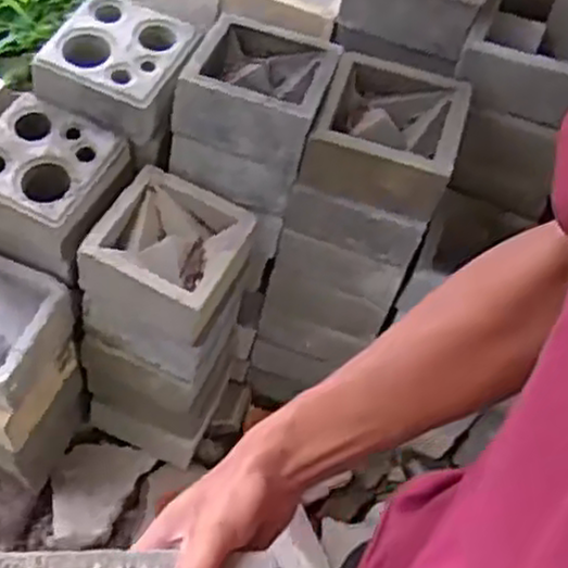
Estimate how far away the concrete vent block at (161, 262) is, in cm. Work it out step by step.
Endpoints: (94, 225), (242, 288)
Actual size ≈ 25.0 cm
Size in the image = √((242 - 94)² + (288 - 225)²) = 161 px
Focal length ≈ 820 px
Depth = focal length · actual size / size in the image = 820 · 25.0 / 161 = 127.3 cm
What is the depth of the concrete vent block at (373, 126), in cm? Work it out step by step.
Endpoints: (316, 119), (456, 160)
Actual size ≈ 22.3 cm
Size in the image = √((456 - 316)² + (160 - 119)²) = 146 px
Depth = focal length · actual size / size in the image = 820 · 22.3 / 146 = 125.2 cm
